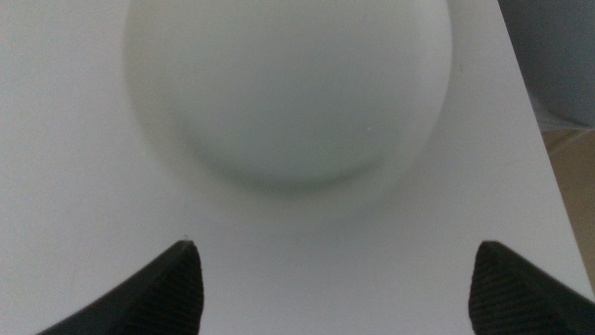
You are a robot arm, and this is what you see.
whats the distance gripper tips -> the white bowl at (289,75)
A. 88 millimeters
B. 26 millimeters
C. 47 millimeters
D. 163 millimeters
D.
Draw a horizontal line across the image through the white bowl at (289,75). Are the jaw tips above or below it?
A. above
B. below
B.
